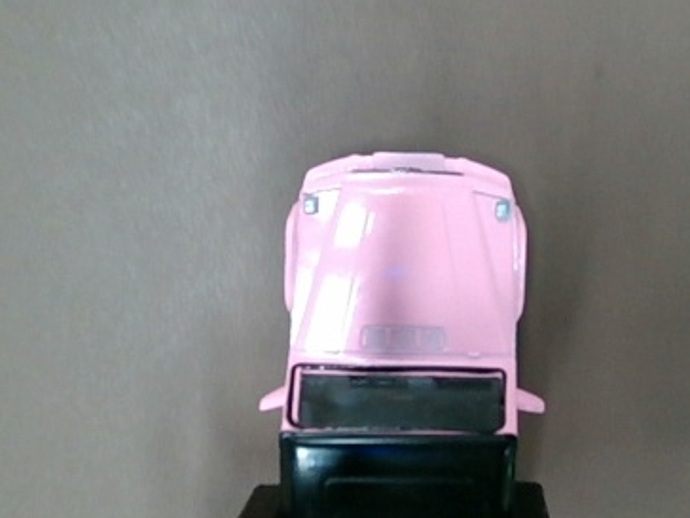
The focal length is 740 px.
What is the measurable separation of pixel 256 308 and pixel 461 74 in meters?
0.073

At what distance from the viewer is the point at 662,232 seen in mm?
170

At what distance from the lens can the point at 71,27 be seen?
17.3cm

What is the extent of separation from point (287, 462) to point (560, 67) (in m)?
0.106

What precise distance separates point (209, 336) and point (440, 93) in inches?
3.10

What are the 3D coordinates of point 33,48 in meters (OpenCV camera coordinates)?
(-0.070, -0.048, 0.175)

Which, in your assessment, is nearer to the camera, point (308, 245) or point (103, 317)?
point (308, 245)

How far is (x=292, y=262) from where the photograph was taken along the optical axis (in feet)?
0.532

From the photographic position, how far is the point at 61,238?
179mm

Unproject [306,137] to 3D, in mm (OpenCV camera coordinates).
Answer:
(-9, -28, 173)

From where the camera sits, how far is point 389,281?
0.146m

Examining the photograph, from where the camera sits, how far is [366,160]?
0.153 metres

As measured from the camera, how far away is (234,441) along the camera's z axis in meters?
0.182

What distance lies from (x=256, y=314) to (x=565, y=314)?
74mm

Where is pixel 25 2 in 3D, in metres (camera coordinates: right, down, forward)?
(-0.071, -0.058, 0.173)

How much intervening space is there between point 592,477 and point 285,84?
0.121 meters

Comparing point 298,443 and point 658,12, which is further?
point 658,12

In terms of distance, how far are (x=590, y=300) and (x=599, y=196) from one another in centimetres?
2.5

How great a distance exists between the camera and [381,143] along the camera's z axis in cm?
17.2

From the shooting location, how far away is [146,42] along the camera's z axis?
0.567 feet
